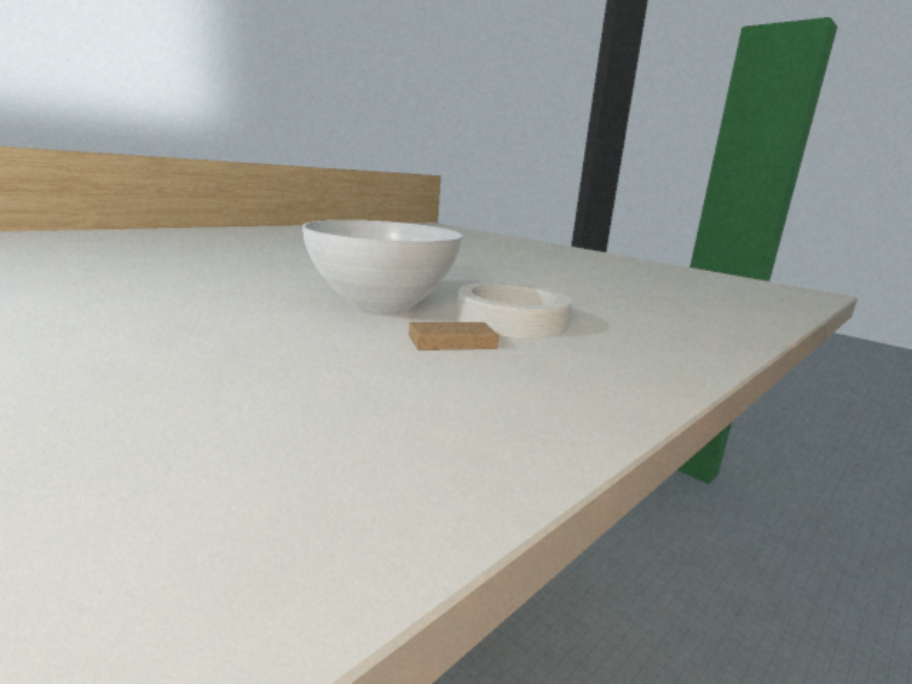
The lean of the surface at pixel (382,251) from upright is 9 degrees.
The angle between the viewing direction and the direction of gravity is 72 degrees.
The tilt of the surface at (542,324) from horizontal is 90 degrees.
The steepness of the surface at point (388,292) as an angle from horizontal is 51 degrees.
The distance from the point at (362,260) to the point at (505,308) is 117 millimetres.
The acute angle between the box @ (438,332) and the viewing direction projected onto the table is 73 degrees.
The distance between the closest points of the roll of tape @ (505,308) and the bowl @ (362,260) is 16 millimetres.
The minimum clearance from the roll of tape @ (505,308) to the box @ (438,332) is 9 millimetres.
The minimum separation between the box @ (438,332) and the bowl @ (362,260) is 39 millimetres.
